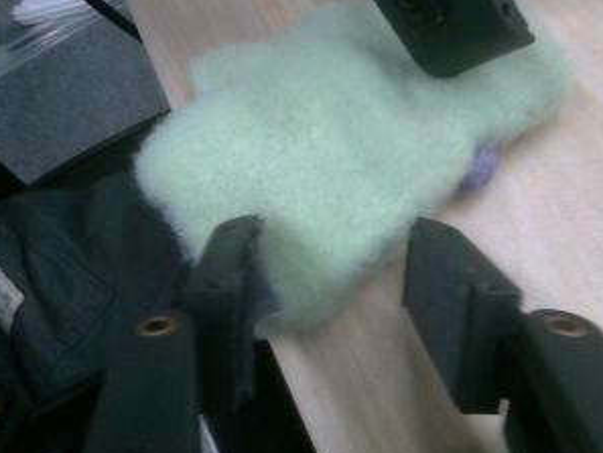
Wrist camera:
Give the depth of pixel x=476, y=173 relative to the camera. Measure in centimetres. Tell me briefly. The estimated depth of pixel x=476, y=173 from the camera is 11.6 centimetres.
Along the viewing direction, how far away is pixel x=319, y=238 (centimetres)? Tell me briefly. Pixel x=319, y=238 lies at roughly 9.7 centimetres from the camera.
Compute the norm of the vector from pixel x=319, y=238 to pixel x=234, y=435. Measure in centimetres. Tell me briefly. Measured point to point, pixel x=319, y=238 and pixel x=234, y=435 are 13.5 centimetres apart.
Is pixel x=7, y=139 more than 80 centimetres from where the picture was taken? yes
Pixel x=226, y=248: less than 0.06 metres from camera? no
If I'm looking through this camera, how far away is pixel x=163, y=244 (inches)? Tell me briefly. The camera sees pixel x=163, y=244 at a depth of 9.5 inches.
